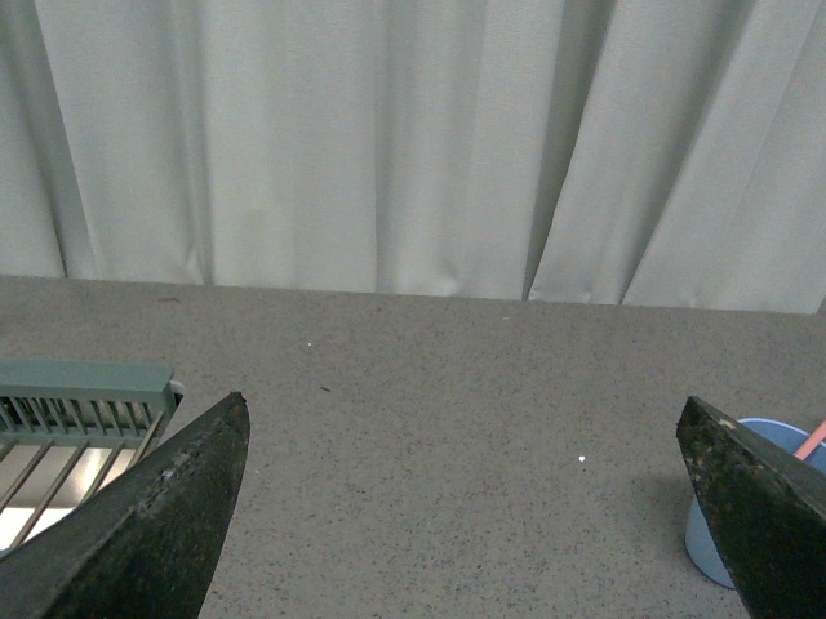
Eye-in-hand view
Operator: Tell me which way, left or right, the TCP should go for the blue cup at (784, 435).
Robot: Right.
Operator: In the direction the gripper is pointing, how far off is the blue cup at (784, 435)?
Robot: Approximately 18.5 centimeters.
